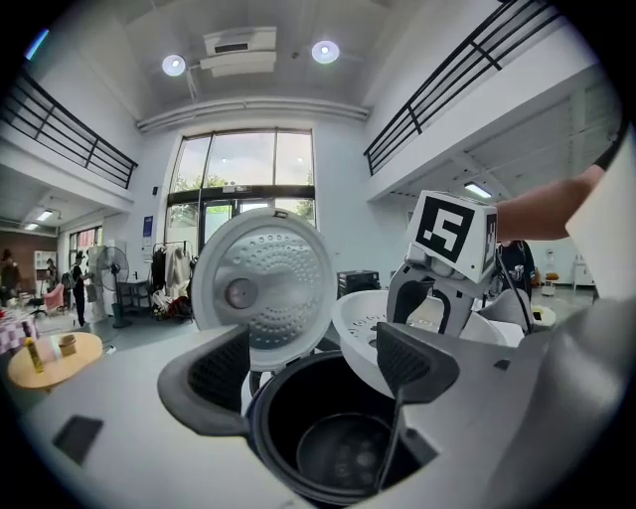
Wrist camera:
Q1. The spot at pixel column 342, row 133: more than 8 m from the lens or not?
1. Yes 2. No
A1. 2

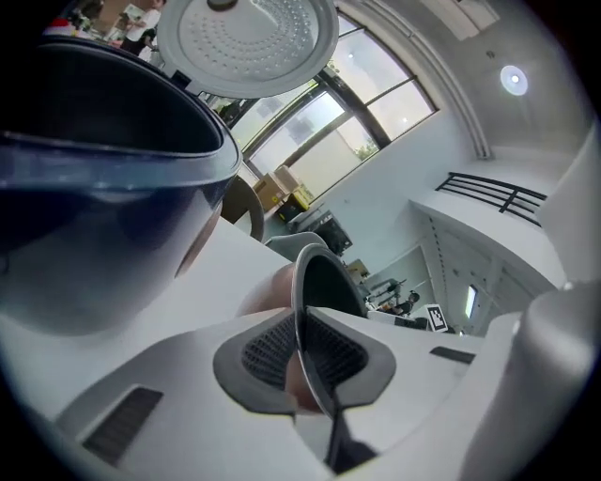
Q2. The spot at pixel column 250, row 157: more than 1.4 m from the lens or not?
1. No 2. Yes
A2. 2

